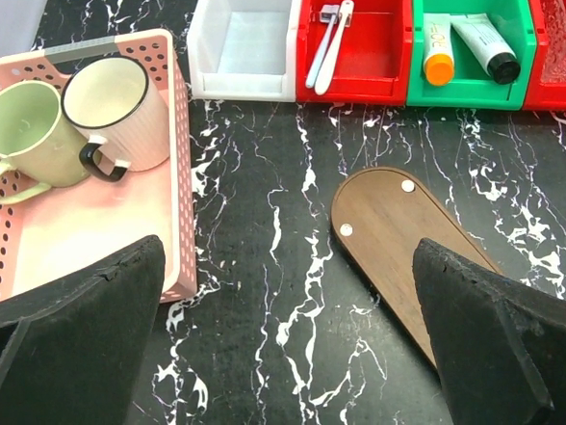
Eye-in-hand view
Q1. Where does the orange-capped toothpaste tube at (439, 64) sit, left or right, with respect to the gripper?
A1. My answer: right.

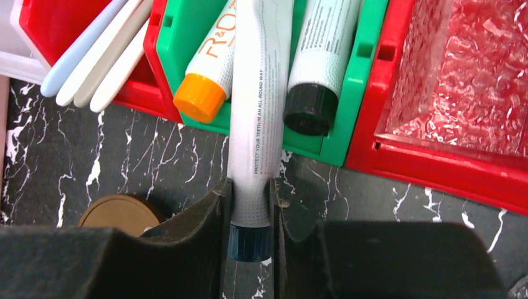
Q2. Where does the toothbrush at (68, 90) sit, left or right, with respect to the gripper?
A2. My answer: left.

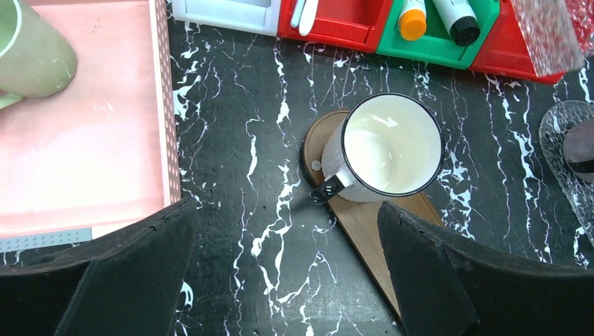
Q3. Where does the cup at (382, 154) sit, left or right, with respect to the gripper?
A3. My answer: right.

